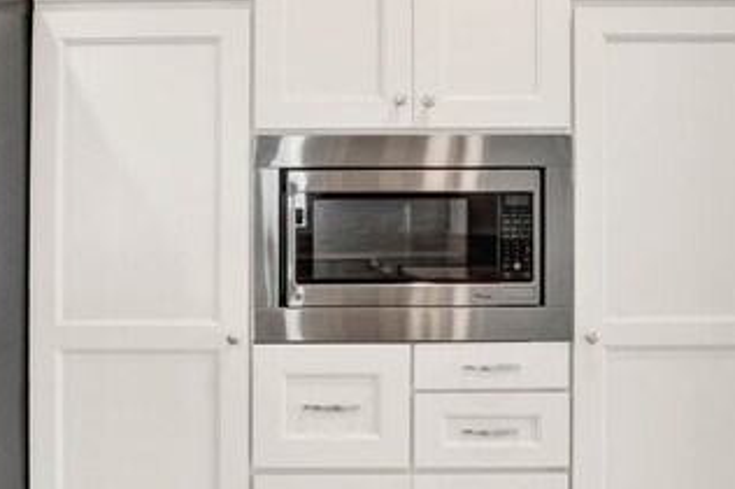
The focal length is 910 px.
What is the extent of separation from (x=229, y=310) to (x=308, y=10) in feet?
2.48

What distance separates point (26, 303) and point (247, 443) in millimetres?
638

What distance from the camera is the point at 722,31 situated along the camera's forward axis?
2328 mm

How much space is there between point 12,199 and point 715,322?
1.70 meters

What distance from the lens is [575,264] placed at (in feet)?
7.51

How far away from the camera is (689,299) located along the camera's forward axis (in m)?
2.31

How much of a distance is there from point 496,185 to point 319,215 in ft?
1.43

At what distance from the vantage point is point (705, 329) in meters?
2.30

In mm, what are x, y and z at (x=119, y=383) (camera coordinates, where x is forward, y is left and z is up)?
(2167, 603, -337)

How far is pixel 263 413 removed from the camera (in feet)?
7.21

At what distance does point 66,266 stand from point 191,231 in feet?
1.04

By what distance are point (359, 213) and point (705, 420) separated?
98cm

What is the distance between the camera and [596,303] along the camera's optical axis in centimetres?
229

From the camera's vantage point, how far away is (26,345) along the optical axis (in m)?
2.15

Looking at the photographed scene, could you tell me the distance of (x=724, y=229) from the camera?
2.32 meters

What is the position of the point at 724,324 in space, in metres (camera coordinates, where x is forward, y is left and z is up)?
(2.31, -0.85, -0.20)

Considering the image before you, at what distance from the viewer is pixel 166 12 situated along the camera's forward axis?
2.19m

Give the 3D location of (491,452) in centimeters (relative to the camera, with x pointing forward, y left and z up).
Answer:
(226, -30, -51)
